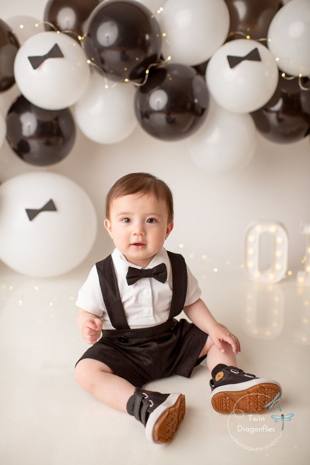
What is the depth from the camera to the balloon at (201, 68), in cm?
183.3
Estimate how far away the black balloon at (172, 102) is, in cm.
165.3
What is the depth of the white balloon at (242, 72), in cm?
165.1
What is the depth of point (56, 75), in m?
1.645
